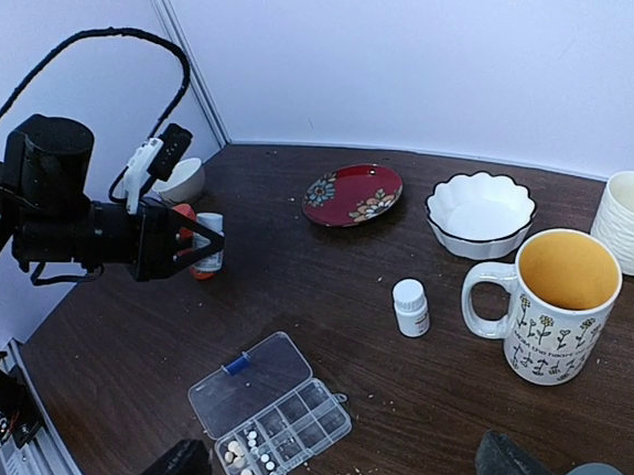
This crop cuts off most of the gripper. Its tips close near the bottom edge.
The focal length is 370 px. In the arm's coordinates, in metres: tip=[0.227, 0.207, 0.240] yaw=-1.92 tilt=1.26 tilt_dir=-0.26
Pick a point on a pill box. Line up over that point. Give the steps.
Pill box: at (267, 393)
Where the gripper would land: below the image
Error right in the image ~ -0.136 m
Error up in the image ~ 0.148 m
Image right, in the arm's axes = (cos(yaw), sin(yaw)) = (cos(-1.92), sin(-1.92)) = (-0.342, -0.940)
Image up, in the arm's axes = (-sin(yaw), cos(yaw)) = (0.940, -0.342)
Move = error right * image right + error up * image up = -0.136 * (-0.342, -0.940) + 0.148 * (0.940, -0.342) = (0.186, 0.077) m
New position = tip + move = (0.227, 0.207) + (0.186, 0.077) = (0.413, 0.284) m
Distance to move = sqrt(0.186**2 + 0.077**2) = 0.201 m
Lined up already (within 0.02 m)? 0.201 >= 0.02, so no
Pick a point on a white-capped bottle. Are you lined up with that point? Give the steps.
White-capped bottle: at (409, 292)
Where the gripper would land: below the image
Error right in the image ~ 0.025 m
Error up in the image ~ 0.207 m
Image right, in the arm's axes = (cos(yaw), sin(yaw)) = (cos(-1.92), sin(-1.92)) = (-0.342, -0.940)
Image up, in the arm's axes = (-sin(yaw), cos(yaw)) = (0.940, -0.342)
Move = error right * image right + error up * image up = 0.025 * (-0.342, -0.940) + 0.207 * (0.940, -0.342) = (0.186, -0.094) m
New position = tip + move = (0.227, 0.207) + (0.186, -0.094) = (0.413, 0.113) m
Distance to move = sqrt(0.186**2 + (-0.094)**2) = 0.208 m
Lined up (within 0.02 m)? 0.208 >= 0.02, so no
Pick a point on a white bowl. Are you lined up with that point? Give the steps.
White bowl: at (480, 214)
Where the gripper would land: below the image
Error right in the image ~ 0.136 m
Error up in the image ~ 0.352 m
Image right, in the arm's axes = (cos(yaw), sin(yaw)) = (cos(-1.92), sin(-1.92)) = (-0.342, -0.940)
Image up, in the arm's axes = (-sin(yaw), cos(yaw)) = (0.940, -0.342)
Move = error right * image right + error up * image up = 0.136 * (-0.342, -0.940) + 0.352 * (0.940, -0.342) = (0.284, -0.248) m
New position = tip + move = (0.227, 0.207) + (0.284, -0.248) = (0.511, -0.041) m
Distance to move = sqrt(0.284**2 + (-0.248)**2) = 0.377 m
Lined up (within 0.02 m)? 0.377 >= 0.02, so no
